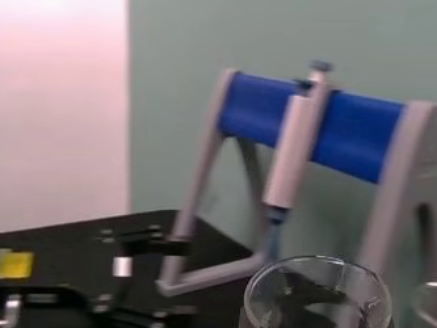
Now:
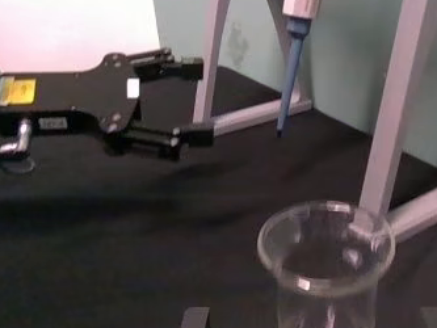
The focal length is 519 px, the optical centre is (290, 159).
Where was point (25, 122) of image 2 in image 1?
[15, 297]
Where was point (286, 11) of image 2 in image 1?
[268, 198]
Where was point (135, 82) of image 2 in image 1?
[126, 260]
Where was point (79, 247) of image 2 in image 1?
out of view
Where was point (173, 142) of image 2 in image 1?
[156, 326]
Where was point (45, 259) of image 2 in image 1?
out of view
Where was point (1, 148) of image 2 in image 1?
out of view
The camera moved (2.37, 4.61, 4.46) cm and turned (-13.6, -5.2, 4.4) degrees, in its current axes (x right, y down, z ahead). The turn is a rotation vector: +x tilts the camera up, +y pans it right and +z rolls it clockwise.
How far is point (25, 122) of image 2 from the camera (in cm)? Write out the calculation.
Same point in image 1: (15, 297)
Lens distortion: small
With the camera's turn undone = (15, 297) rotated by (13.6, 5.2, -4.4) degrees = (87, 185)
Parallax in y = 185 - 122 = 63 px
Pixels from centre = 185 - 159 = 26 px
Depth = (focal length · move down - pixels from centre · move ahead) / parallax = (519 · 4.61 - 26 · 4.46) / 63 = (2392.59 - 115.96) / 63 = 2276.63 / 63 = 36.1 cm
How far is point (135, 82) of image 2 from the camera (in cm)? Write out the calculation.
Same point in image 1: (126, 260)
Lens distortion: small
With the camera's turn undone = (126, 260) rotated by (13.6, 5.2, -4.4) degrees = (182, 145)
Parallax in y = 145 - 82 = 63 px
Pixels from centre = 145 - 159 = -14 px
Depth = (focal length · move down - pixels from centre · move ahead) / parallax = (519 · 4.61 - (-14) · 4.46) / 63 = (2392.59 - (-62.44)) / 63 = 2455.03 / 63 = 39.0 cm
